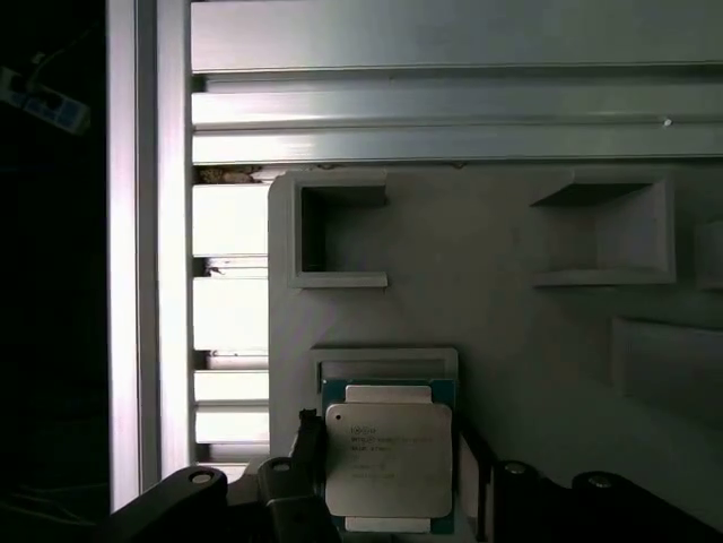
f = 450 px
Input: I'd like the distance from the camera to the spot at <58, 102>. In m, please.
Output: about 1.000 metres
Input: How far away does the spot at <250, 388> sit from the point where this was shot (m)?
Output: about 0.191 metres
Input: What's the depth of the spot at <558, 268> in this frame (m)?
Output: about 0.182 metres
Input: What is the depth value of the spot at <558, 37> (m)?
Output: about 0.189 metres
